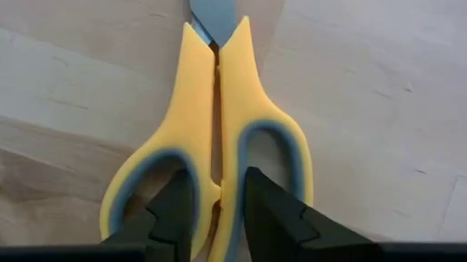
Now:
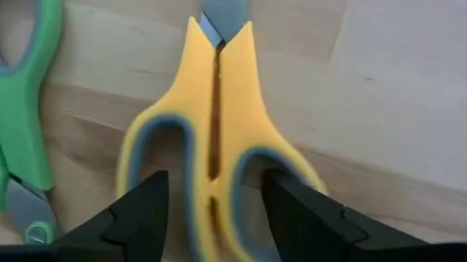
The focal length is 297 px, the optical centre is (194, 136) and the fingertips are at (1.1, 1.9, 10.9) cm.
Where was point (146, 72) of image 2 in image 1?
[70, 103]
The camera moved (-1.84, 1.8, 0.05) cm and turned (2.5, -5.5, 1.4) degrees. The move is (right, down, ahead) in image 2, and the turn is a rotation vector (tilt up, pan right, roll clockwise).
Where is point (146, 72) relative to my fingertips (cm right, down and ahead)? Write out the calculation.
Match in image 1: (70, 103)
Lens distortion: small
Corrected for the turn = (70, 103) rotated by (-2.5, 5.5, -1.4) degrees = (102, 120)
Parallax in y = 120 − 72 = 48 px
Pixels from centre = 120 − 136 = -16 px
Depth = (focal length × move down − pixels from centre × move ahead) / parallax = (297 × 1.8 − (-16) × 0.05) / 48 = (534.6 − (-0.8)) / 48 = 535.4 / 48 = 11.2 cm
Right of the camera = (x − centre x) × depth / focal length = (146 − 194) × 11.2 / 297 = -1.8 cm
Down from the camera = (y − centre y) × depth / focal length = (72 − 136) × 11.2 / 297 = -2.4 cm
From the fingertips = (right, down, depth) − fingertips = (-1.8, -2.4, 11.2) − (1.1, 1.9, 10.9) = (-2.9, -4.3, 0.3) cm
Between the fingers? no
